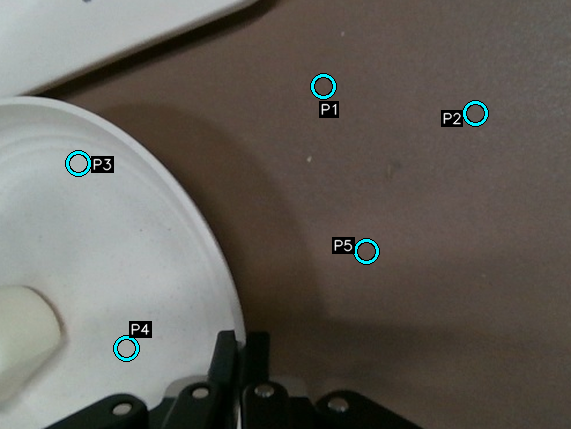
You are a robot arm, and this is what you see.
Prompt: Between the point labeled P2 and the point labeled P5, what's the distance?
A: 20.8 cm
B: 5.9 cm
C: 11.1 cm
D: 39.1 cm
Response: B

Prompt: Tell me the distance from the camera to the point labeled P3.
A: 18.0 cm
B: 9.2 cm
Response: A

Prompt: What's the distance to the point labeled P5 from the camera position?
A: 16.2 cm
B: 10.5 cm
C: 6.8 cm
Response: A

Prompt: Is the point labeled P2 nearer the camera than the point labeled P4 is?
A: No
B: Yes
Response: B

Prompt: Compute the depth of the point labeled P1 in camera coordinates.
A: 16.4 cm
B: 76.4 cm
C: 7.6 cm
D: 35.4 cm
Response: A

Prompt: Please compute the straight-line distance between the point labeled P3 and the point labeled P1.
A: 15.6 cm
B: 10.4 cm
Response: B

